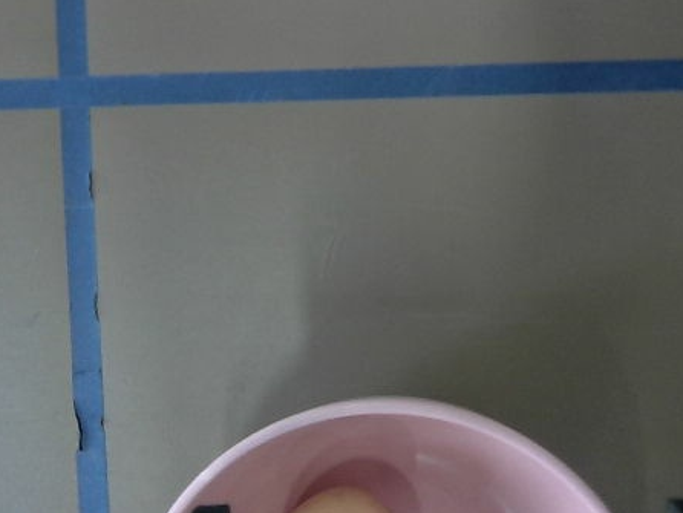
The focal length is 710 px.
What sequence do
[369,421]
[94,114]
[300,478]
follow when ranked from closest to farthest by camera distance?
[369,421] → [300,478] → [94,114]

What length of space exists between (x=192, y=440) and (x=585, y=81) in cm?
17.0

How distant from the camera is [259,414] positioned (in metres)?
0.233

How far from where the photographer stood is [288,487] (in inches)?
8.35

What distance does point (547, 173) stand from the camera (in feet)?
0.716

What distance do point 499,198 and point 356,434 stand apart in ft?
0.278

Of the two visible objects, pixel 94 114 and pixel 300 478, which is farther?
pixel 94 114

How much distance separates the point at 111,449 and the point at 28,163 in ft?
0.321

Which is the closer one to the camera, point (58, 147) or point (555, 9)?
point (555, 9)

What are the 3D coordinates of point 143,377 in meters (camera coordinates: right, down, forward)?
(-0.065, 0.040, 0.237)

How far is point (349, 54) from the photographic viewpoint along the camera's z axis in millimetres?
223

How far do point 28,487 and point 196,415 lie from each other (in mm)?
64

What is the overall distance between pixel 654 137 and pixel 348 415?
5.05 inches

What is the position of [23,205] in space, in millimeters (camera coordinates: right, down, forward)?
(-104, -17, 239)

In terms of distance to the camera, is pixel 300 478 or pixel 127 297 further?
pixel 127 297

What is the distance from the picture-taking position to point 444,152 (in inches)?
8.73

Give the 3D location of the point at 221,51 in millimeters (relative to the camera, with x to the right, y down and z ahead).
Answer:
(-38, -65, 228)

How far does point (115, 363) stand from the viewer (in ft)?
0.782

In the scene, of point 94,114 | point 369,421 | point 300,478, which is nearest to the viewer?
point 369,421

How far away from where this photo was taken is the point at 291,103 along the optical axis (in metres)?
0.226

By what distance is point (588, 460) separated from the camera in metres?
0.222

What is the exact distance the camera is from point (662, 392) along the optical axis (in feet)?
0.715

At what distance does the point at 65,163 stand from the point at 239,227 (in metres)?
0.061
